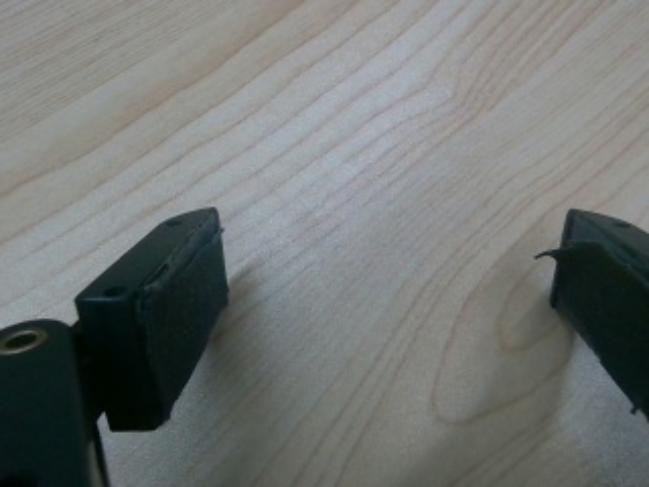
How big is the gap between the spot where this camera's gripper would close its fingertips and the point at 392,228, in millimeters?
8

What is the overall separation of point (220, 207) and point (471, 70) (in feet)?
0.284

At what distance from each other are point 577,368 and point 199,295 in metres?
0.088

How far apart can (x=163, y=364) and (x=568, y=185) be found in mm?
108

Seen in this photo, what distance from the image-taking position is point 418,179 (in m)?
0.118

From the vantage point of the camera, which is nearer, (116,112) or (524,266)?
(524,266)

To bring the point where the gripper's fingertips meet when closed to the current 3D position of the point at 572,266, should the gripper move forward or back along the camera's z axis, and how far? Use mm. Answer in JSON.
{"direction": "back", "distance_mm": 23}

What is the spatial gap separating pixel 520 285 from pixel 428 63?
7.3 centimetres

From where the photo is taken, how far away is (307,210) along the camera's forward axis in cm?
11.8

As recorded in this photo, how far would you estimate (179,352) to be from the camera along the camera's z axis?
7.7 centimetres

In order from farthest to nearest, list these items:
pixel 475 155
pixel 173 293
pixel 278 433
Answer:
pixel 475 155, pixel 278 433, pixel 173 293

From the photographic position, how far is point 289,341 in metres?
0.106

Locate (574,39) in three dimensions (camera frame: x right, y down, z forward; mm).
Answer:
(82, -67, 137)

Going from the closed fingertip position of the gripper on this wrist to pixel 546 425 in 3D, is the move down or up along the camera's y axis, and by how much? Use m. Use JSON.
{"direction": "down", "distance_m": 0.040}

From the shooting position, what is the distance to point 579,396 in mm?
99

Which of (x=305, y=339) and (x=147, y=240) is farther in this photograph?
(x=305, y=339)

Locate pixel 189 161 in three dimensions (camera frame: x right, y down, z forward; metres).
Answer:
(-0.037, -0.023, 0.124)

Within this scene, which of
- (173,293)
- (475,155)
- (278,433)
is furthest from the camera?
(475,155)

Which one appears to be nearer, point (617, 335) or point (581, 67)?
point (617, 335)

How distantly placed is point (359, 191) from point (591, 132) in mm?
70

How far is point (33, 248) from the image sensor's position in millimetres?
118

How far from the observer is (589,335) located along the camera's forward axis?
0.083 meters

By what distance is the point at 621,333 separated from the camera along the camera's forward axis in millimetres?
74

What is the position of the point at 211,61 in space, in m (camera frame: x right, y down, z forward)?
(-0.034, -0.056, 0.138)

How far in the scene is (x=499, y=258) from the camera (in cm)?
11.1

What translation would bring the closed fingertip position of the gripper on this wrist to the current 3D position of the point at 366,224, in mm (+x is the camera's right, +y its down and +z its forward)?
(-7, -7, 6)
